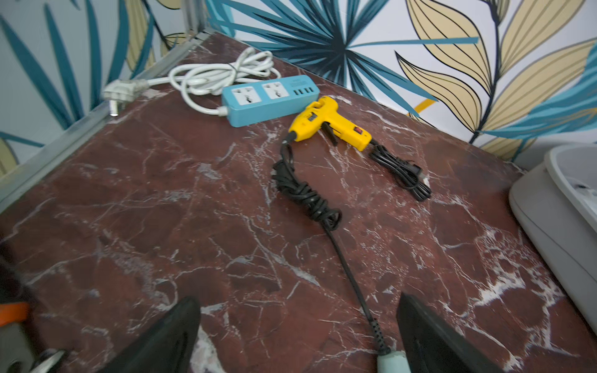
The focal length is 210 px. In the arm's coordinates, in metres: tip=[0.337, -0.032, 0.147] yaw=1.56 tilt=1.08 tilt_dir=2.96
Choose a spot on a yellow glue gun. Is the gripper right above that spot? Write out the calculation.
Yellow glue gun: pixel (320, 115)
Going straight down, the gripper lands at: (257, 319)
Offset right in the picture: about 0.069 m
Offset up in the picture: about 0.261 m
Picture right, in the arm's axes = (cos(yaw), sin(yaw)) = (cos(1.56), sin(1.56)) = (0.011, 1.000)
Picture up, in the arm's axes = (-sin(yaw), cos(yaw)) = (-1.000, 0.011)
Move = offset right * picture right + offset up * picture up = 0.069 * (0.011, 1.000) + 0.261 * (-1.000, 0.011) = (-0.260, 0.072) m
Goal = tip + move = (0.337, -0.032) + (-0.260, 0.072) = (0.077, 0.040) m
Distance to move = sqrt((-0.260)^2 + 0.072^2) = 0.270 m
Lined up (within 0.02 m)? 0.270 >= 0.02, so no
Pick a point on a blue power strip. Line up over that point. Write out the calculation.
Blue power strip: pixel (258, 101)
Going straight down, the gripper lands at: (257, 319)
Offset right in the picture: about -0.029 m
Offset up in the picture: about 0.258 m
Picture right, in the arm's axes = (cos(yaw), sin(yaw)) = (cos(1.56), sin(1.56)) = (0.011, 1.000)
Picture up, in the arm's axes = (-sin(yaw), cos(yaw)) = (-1.000, 0.011)
Move = offset right * picture right + offset up * picture up = -0.029 * (0.011, 1.000) + 0.258 * (-1.000, 0.011) = (-0.258, -0.026) m
Goal = tip + move = (0.337, -0.032) + (-0.258, -0.026) = (0.079, -0.058) m
Distance to move = sqrt((-0.258)^2 + (-0.026)^2) = 0.259 m
Lined up before moving (within 0.02 m)? 0.259 >= 0.02, so no
